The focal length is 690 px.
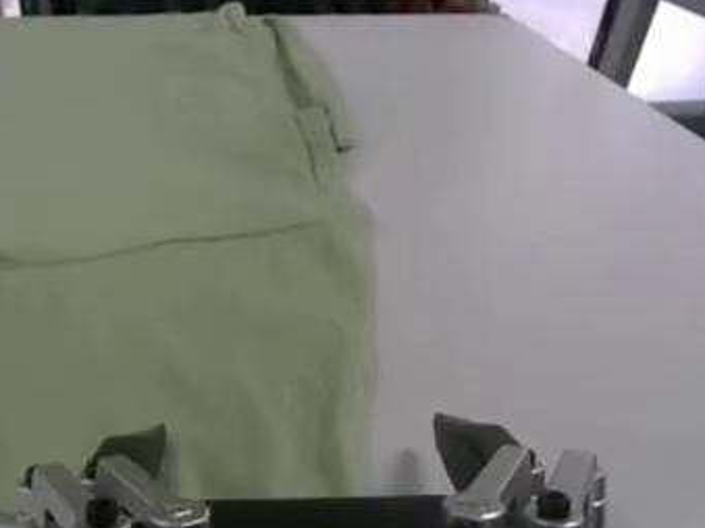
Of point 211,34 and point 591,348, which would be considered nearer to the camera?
point 591,348

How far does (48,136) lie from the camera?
385 millimetres

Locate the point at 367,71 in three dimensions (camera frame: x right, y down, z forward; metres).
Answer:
(0.009, -0.141, 0.516)

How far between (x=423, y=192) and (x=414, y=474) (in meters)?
0.188

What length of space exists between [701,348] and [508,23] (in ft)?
1.407

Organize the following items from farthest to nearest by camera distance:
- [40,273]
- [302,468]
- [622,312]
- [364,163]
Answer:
[364,163], [622,312], [40,273], [302,468]

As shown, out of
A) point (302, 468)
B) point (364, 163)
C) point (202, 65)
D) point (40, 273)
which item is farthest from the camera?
point (202, 65)

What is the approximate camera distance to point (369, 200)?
0.371m

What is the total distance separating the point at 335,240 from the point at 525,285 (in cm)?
9.0

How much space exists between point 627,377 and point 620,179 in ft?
0.567

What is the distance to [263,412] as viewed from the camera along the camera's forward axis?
0.241 meters

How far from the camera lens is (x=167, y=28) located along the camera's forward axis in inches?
21.46

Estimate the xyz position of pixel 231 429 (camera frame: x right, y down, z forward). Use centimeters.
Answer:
(-4.2, 5.7, 23.3)

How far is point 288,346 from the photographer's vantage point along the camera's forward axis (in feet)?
0.890

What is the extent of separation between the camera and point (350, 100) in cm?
47.2

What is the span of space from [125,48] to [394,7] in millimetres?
931

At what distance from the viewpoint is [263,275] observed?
306mm

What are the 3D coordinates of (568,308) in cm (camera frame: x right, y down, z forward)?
(9.5, 2.0, 31.6)

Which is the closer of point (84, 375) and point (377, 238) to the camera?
point (84, 375)

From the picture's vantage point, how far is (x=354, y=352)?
0.274 meters

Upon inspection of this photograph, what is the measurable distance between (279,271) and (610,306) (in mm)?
150

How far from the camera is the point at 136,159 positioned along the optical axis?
374 millimetres

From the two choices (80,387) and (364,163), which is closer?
(80,387)
